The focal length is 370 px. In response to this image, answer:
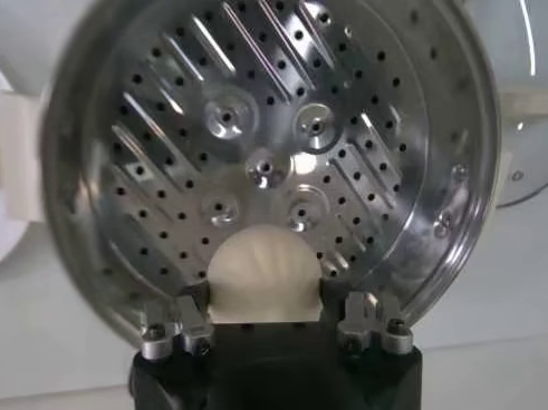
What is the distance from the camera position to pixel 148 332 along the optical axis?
0.160 m

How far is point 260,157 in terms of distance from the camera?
0.982ft

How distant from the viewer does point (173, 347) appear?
157 millimetres

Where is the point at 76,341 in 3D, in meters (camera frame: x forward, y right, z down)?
(0.479, -0.268, 0.185)

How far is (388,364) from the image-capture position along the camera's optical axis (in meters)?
0.149

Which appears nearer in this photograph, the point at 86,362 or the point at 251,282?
the point at 251,282

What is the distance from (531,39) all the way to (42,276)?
2.237ft

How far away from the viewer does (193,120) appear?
0.281m

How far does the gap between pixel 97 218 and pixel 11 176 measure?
0.217 ft

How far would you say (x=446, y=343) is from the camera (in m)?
0.599

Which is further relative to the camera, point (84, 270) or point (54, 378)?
point (54, 378)

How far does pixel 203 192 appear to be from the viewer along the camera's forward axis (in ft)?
0.986

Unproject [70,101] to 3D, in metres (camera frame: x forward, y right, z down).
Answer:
(0.213, -0.121, -0.061)

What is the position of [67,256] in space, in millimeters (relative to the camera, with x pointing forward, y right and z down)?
(222, -129, 32)

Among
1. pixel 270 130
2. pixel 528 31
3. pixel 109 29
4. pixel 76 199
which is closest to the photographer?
pixel 109 29

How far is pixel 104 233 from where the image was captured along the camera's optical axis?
286mm

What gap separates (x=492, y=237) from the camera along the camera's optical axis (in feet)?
1.819

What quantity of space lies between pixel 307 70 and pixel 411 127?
0.341ft

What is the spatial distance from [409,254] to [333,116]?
13.7cm

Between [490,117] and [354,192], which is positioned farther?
[354,192]

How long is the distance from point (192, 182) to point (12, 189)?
12.3 cm

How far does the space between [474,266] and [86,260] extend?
1.774 feet

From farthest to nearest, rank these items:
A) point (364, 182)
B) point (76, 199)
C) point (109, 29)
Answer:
point (364, 182)
point (76, 199)
point (109, 29)
